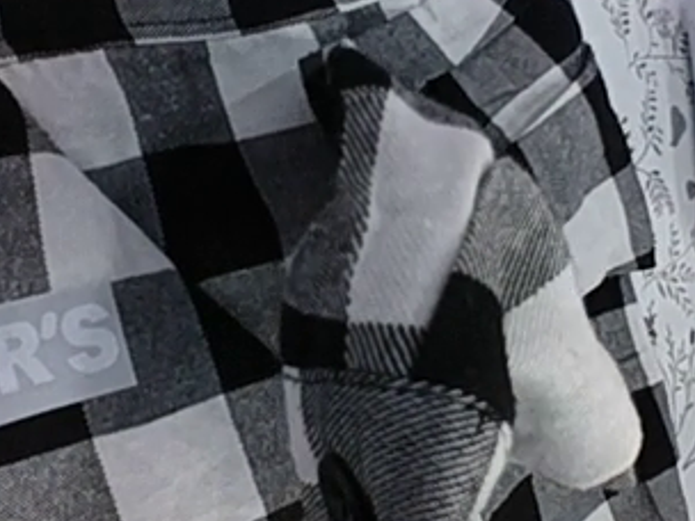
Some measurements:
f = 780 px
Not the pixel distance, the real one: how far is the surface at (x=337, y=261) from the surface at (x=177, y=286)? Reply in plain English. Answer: Somewhere around 105 millimetres.
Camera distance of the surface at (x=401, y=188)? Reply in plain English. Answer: Approximately 105 millimetres.
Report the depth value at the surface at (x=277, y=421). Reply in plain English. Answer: 213 millimetres.
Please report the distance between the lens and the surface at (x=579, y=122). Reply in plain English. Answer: Depth: 303 millimetres.
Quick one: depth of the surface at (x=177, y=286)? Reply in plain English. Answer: 202 millimetres.
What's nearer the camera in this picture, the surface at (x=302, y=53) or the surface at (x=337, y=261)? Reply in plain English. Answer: The surface at (x=337, y=261) is nearer.
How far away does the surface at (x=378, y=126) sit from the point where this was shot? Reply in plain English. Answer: Estimated at 121 millimetres.
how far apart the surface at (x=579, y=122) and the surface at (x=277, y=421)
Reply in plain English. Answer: I'd say 176 millimetres.
